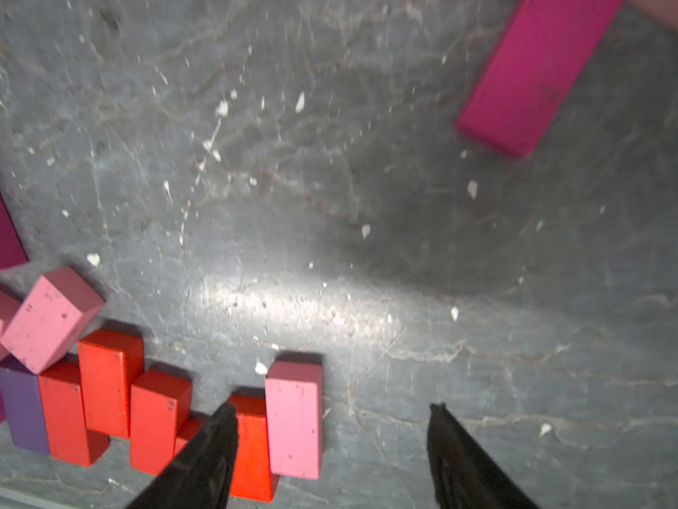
The difference in camera distance, the spot at pixel 29,338 minus the spot at pixel 204,148, is 24 mm.
Between the light pink block at 293,418 and the magenta block at 534,74, the distance is 179 mm.
Comparing the magenta block at 534,74 and the light pink block at 293,418, the more distant object is the light pink block.
The estimated distance from the spot at pixel 29,338 to the spot at pixel 204,148 is 150 mm.
The spot at pixel 494,89 appears at a camera distance of 105 mm.
The depth at the spot at pixel 289,462 is 162 mm.
Looking at the spot at pixel 617,233 and the spot at pixel 561,477, the one further back is the spot at pixel 561,477.
Along the camera's viewing axis, the spot at pixel 356,218 is 138 mm out.
